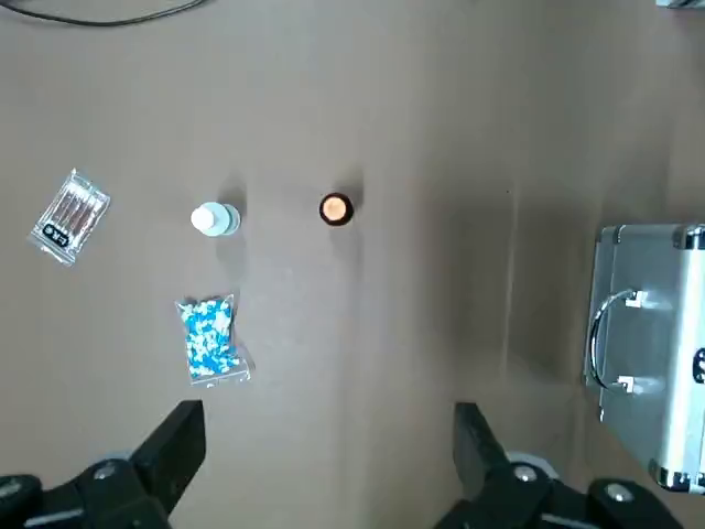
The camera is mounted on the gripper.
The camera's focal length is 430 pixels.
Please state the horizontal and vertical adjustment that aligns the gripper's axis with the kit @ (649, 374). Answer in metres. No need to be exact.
0.31 to the right and 0.09 down

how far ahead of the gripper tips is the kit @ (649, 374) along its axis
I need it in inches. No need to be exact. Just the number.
11

